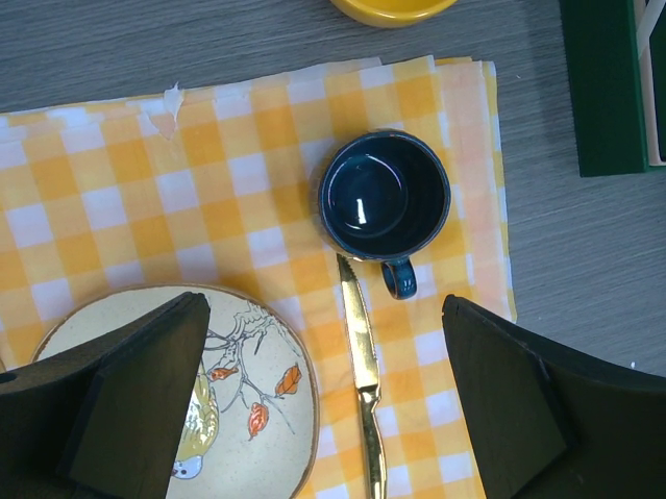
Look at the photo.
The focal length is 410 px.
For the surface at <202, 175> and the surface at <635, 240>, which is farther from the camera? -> surface at <635, 240>
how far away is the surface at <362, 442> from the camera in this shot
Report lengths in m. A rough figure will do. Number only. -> 0.31
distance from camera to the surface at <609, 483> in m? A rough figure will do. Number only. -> 0.07
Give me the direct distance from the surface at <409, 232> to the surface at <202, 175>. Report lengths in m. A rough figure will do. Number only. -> 0.14
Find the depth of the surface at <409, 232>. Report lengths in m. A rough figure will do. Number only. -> 0.27
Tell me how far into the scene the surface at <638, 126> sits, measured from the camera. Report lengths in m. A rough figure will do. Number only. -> 0.25
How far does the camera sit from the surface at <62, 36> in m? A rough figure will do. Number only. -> 0.26
